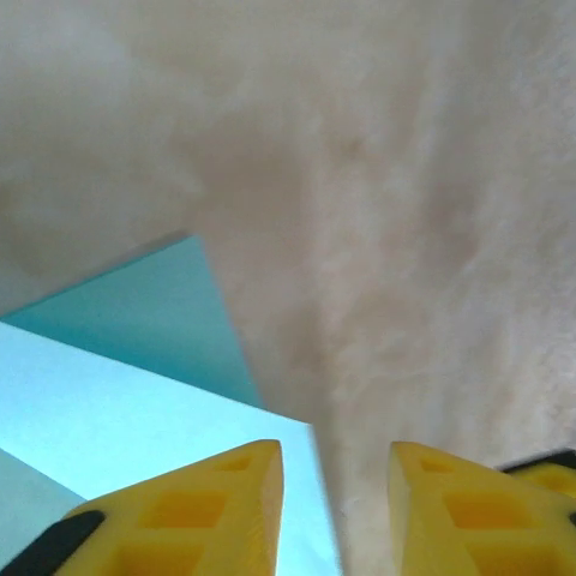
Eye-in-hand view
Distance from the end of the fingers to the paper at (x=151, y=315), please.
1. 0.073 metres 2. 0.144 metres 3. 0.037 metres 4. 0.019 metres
1.
